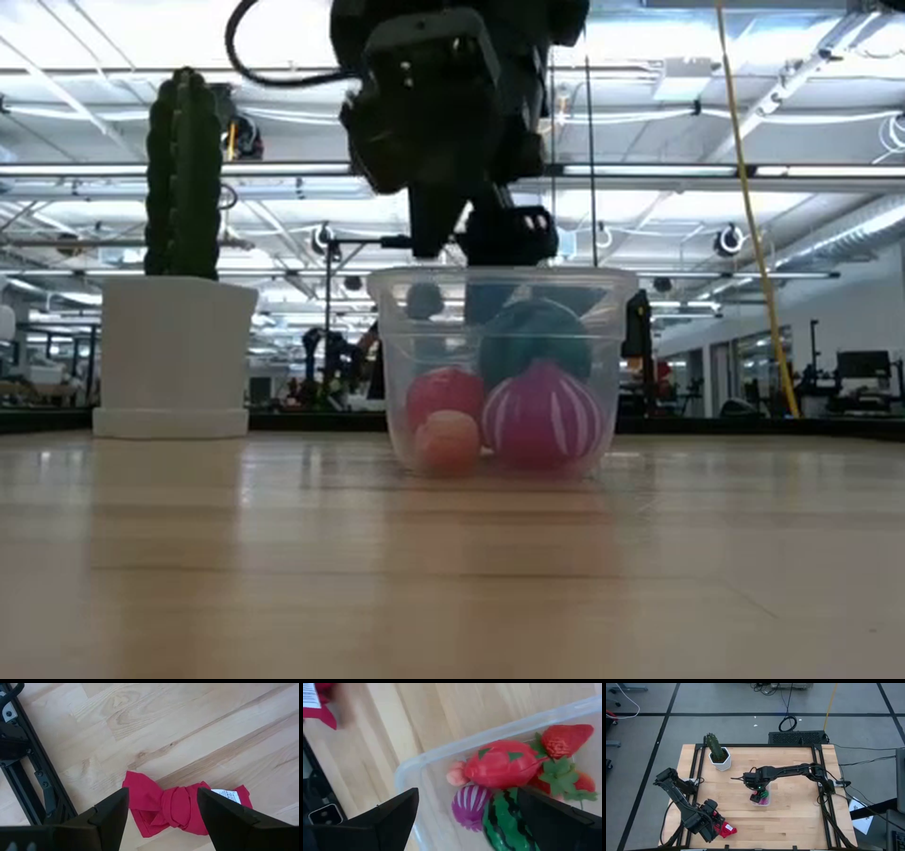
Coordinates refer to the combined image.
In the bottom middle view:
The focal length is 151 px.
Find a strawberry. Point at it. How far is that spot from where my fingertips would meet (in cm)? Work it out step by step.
Where the fingertips would meet: at (467, 793), depth ≈ 10.9 cm
Strawberry: at (562, 738), depth ≈ 12.6 cm
Ahead = object depth - fingertip depth = 12.6 - 10.9 = 1.7 cm
Right of the fingertips ≈ 8.2 cm
Down from the fingertips ≈ -4.3 cm
Distance = √(ahead² + right² + down²) = √(1.7² + 8.2² + (-4.3)²) = 9.4 cm
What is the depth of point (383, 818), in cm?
6.3
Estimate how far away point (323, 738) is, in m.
0.273
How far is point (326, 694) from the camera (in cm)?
24.2
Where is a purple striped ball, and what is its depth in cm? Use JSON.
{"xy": [470, 805], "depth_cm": 15.4}
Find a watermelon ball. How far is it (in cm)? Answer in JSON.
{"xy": [508, 816], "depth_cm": 11.4}
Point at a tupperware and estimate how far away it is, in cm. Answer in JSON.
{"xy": [442, 751], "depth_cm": 20.0}
